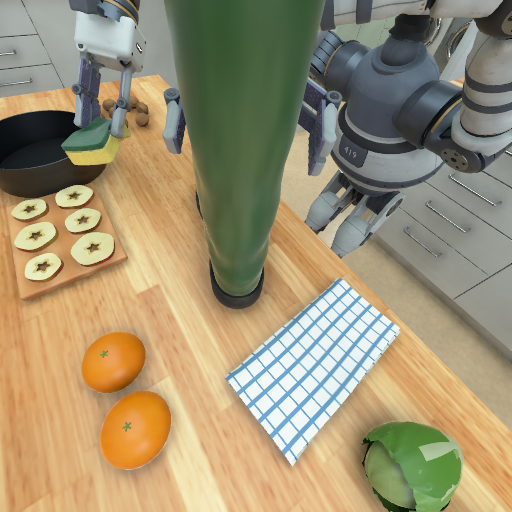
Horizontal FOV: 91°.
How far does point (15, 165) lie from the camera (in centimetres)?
49.7

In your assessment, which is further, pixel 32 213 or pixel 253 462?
pixel 32 213

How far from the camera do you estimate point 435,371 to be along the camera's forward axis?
1.083 ft

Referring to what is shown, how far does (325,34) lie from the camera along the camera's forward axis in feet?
2.047

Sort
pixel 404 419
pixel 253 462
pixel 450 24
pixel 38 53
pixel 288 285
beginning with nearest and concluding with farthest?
1. pixel 253 462
2. pixel 404 419
3. pixel 288 285
4. pixel 38 53
5. pixel 450 24

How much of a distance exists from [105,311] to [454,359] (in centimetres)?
156.4

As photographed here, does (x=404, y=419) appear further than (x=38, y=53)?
No

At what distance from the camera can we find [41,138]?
1.792 ft

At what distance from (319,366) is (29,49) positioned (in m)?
2.255

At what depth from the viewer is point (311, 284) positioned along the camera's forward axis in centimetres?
39.3

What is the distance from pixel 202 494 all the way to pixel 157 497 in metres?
0.043

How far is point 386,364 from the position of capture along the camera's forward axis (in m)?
0.330

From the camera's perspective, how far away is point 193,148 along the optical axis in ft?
0.583

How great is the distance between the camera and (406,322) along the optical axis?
4.409ft

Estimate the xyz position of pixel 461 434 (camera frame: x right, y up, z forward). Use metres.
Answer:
(0.239, -0.208, 0.291)

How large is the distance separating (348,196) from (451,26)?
4.080 metres

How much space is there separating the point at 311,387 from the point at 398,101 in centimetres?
57.5

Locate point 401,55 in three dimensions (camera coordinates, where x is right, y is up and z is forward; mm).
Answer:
(283, 390, 487)

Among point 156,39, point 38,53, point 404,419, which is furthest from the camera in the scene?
point 156,39

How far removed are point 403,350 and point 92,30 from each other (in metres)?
0.636

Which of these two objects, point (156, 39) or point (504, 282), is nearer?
point (504, 282)

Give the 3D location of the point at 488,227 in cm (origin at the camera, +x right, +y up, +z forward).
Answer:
(96.6, 11.8, 103.9)

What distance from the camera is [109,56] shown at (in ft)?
1.231
